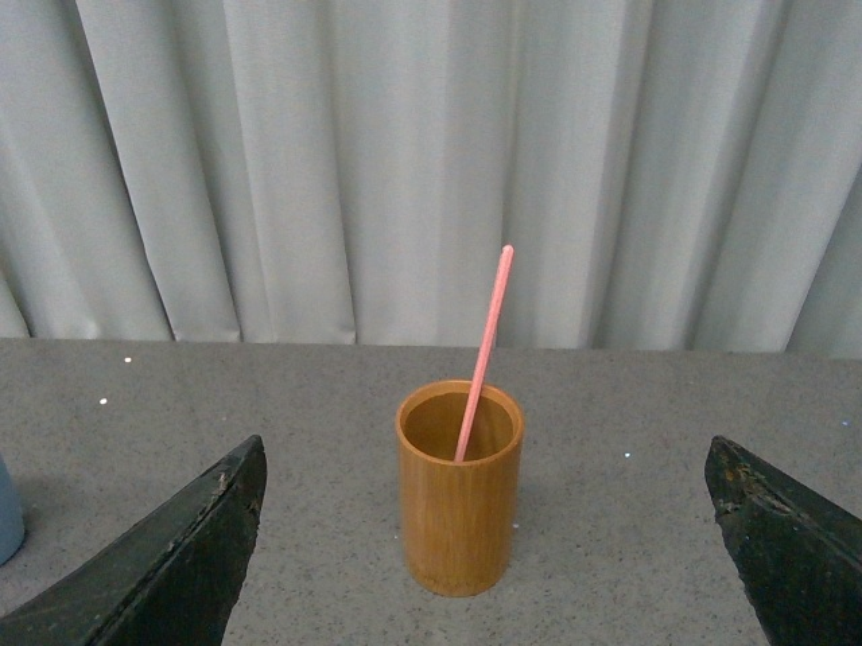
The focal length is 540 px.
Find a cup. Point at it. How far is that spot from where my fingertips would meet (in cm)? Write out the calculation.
Where the fingertips would meet: at (473, 449), depth ≈ 10.0 cm
Cup: at (455, 504), depth ≈ 32.5 cm
Forward = object depth − fingertip depth = 32.5 − 10.0 = 22.5 cm
Right of the fingertips ≈ 0.7 cm
Down from the fingertips ≈ 8.4 cm
Straight-line distance = √(forward² + right² + down²) = √(22.5² + 0.7² + 8.4²) = 24.0 cm
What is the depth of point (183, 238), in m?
0.576
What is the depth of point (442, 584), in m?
0.368
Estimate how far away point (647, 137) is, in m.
0.571
